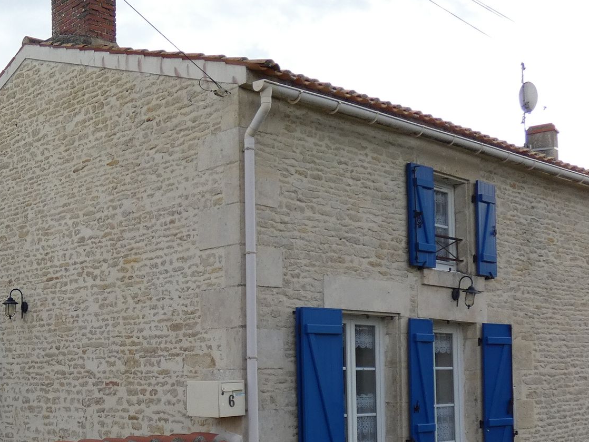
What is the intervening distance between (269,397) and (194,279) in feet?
3.97

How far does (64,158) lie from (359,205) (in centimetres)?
319

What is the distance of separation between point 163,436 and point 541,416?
558 cm

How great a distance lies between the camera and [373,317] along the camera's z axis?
853cm

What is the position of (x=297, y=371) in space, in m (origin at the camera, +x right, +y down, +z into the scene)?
(0.03, 1.26, 7.38)

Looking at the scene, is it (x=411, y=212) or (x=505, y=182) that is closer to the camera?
(x=411, y=212)

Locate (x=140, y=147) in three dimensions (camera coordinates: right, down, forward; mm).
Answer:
(-1457, -699, 8320)

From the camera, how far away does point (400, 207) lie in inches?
348

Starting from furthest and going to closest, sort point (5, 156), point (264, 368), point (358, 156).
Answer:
point (5, 156)
point (358, 156)
point (264, 368)

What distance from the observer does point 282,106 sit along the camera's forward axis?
777 cm

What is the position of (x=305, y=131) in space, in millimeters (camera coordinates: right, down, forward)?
(74, -772, 7969)

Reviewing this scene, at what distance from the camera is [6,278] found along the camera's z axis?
31.9 ft

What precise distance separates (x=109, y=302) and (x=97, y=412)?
1.08m

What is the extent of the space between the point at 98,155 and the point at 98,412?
8.43 ft

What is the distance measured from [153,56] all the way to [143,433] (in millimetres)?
3497

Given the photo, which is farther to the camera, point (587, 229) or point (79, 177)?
point (587, 229)

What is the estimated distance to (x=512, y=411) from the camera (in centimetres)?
993

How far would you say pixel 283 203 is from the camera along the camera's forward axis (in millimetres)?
7624

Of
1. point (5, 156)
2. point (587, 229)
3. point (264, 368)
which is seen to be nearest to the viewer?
point (264, 368)

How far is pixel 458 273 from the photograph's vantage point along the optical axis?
9527 mm

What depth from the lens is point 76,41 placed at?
993 cm

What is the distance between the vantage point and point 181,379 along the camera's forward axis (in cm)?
751
